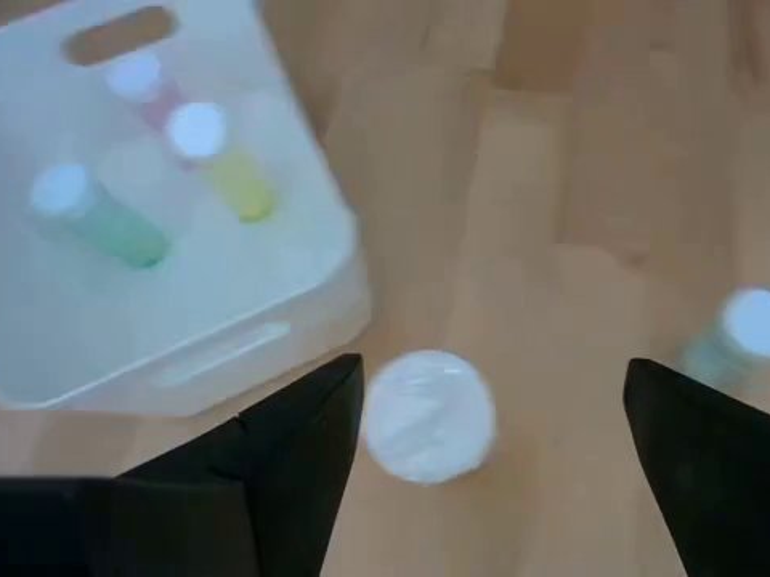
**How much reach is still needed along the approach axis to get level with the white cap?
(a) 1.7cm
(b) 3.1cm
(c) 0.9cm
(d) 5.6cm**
(d) 5.6cm

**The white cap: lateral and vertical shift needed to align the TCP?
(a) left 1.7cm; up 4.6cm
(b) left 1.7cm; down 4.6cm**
(b) left 1.7cm; down 4.6cm

